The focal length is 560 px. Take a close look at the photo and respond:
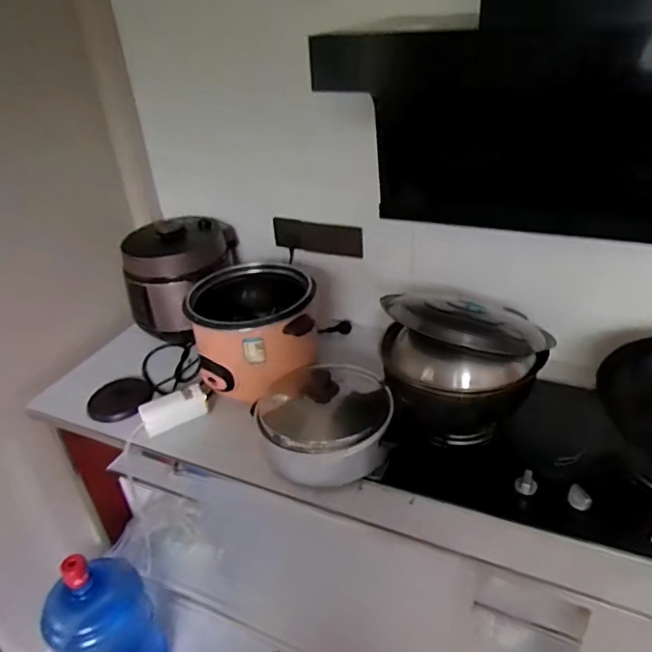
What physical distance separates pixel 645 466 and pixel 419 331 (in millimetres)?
479

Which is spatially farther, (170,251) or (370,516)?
(170,251)

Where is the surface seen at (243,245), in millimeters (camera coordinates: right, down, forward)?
(-222, -218, 1504)

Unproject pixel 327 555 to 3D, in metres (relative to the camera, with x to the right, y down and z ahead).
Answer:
(0.003, 0.557, 1.351)

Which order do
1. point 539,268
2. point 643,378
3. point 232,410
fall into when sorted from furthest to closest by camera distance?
point 539,268
point 232,410
point 643,378

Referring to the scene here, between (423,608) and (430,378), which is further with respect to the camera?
(423,608)

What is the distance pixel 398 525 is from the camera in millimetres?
1057

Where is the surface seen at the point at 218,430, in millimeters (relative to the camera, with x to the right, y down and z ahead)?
(-244, 237, 1268)

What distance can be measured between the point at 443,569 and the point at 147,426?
30.79 inches

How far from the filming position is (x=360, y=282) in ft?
4.65

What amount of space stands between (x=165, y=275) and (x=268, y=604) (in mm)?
839

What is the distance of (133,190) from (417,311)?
0.87 metres

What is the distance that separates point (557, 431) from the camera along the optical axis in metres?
1.08

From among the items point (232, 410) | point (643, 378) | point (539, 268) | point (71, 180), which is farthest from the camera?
point (539, 268)

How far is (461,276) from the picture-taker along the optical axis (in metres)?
1.40

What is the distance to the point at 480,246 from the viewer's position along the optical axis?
1390 millimetres

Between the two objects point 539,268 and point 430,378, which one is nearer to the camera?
point 430,378

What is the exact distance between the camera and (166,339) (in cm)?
144.0

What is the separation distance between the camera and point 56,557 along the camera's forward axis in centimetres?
165.9

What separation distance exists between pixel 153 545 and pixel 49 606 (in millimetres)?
286

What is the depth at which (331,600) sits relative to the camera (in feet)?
4.48

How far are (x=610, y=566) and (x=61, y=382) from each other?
1215 mm

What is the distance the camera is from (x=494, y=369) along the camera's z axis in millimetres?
1014
